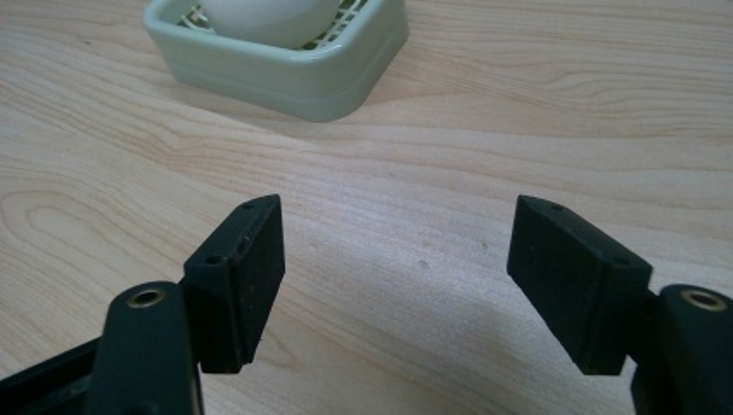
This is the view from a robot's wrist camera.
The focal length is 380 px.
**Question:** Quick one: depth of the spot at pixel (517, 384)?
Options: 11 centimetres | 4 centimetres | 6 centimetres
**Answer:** 11 centimetres

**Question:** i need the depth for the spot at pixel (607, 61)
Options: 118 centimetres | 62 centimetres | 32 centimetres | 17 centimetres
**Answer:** 17 centimetres

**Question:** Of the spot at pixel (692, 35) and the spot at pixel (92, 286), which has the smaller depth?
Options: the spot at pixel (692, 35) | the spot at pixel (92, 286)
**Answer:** the spot at pixel (92, 286)

